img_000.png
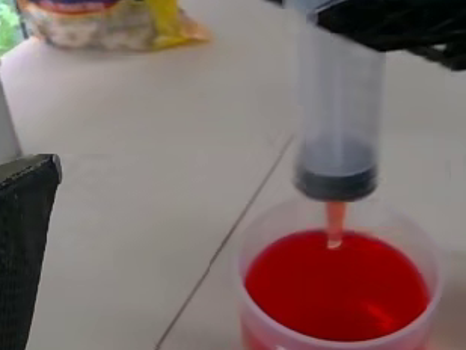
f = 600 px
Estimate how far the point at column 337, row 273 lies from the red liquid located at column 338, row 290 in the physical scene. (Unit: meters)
0.008 m
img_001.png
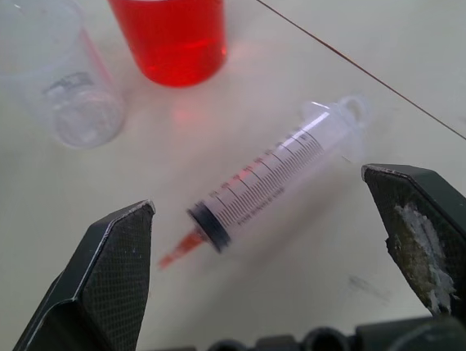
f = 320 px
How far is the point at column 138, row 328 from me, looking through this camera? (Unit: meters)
0.076 m
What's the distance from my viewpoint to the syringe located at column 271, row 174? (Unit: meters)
0.186 m
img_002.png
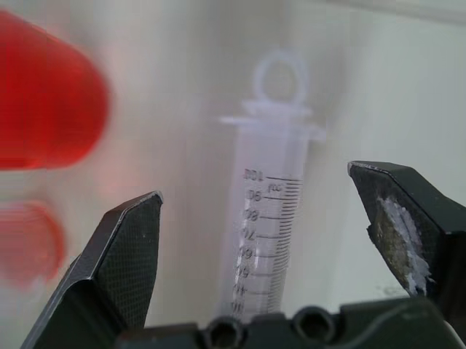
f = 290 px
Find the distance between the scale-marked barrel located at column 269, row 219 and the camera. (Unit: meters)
0.100 m
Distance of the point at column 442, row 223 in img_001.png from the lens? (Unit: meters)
0.064 m
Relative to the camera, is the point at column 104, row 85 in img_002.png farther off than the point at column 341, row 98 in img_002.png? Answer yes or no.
yes
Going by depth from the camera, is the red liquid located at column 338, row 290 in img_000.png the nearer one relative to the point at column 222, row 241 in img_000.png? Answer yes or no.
yes
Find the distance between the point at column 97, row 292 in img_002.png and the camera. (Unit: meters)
0.061 m
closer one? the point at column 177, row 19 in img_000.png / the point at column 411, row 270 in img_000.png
the point at column 411, row 270 in img_000.png
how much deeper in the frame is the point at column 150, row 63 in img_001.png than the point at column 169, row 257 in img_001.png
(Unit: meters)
0.050 m
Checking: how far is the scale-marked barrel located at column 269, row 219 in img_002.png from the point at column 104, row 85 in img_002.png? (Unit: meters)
0.100 m
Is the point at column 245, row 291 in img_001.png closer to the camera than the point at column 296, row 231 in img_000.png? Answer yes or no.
yes
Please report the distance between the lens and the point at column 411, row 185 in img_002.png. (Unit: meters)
0.071 m
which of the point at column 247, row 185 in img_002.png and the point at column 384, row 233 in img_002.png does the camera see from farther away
the point at column 247, row 185 in img_002.png
